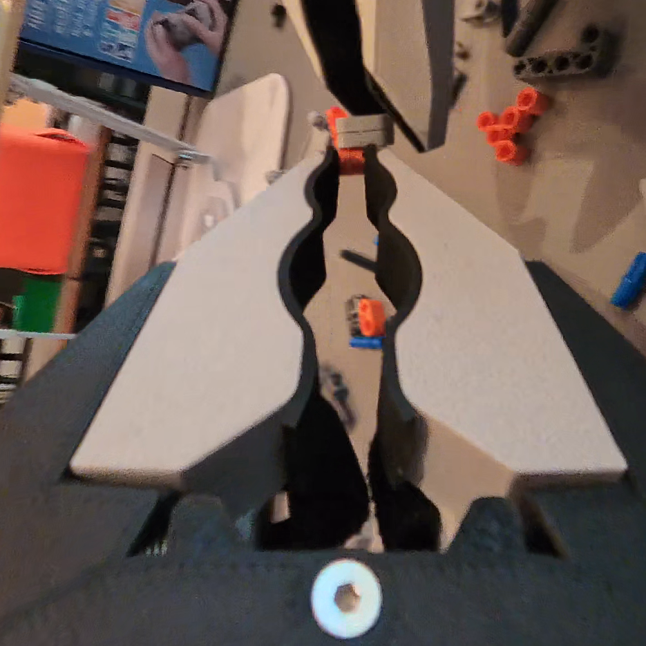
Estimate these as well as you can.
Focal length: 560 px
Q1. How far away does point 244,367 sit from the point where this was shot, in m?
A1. Close to 0.079 m.

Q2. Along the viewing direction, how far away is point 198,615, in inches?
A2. Depth: 2.2 in.

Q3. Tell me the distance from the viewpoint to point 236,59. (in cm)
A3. That's 41.0 cm.

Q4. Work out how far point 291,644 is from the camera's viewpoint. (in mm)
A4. 53 mm or so.

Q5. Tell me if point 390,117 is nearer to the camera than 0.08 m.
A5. No

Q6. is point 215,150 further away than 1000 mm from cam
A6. No

